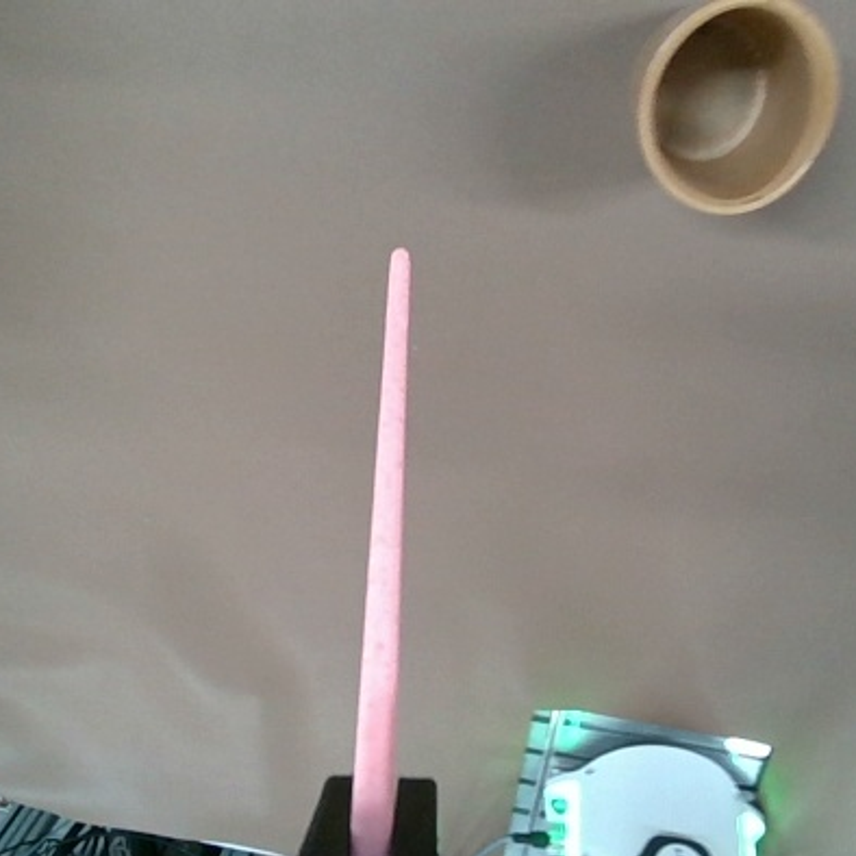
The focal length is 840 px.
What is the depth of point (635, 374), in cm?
54.0
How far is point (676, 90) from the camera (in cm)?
44.4
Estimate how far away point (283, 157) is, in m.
0.503
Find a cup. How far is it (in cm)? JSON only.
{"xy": [735, 74], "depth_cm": 43.4}
